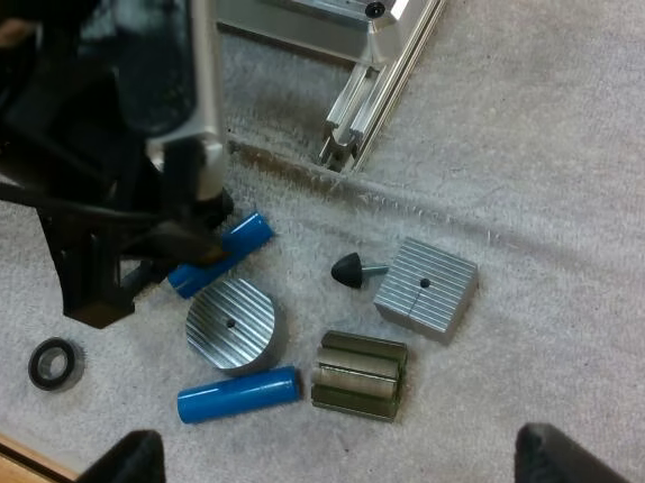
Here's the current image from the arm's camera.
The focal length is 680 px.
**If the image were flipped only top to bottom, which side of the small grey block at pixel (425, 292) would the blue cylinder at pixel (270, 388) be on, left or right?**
left

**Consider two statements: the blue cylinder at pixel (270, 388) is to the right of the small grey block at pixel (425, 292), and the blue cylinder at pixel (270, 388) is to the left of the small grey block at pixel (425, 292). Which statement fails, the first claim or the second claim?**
the first claim

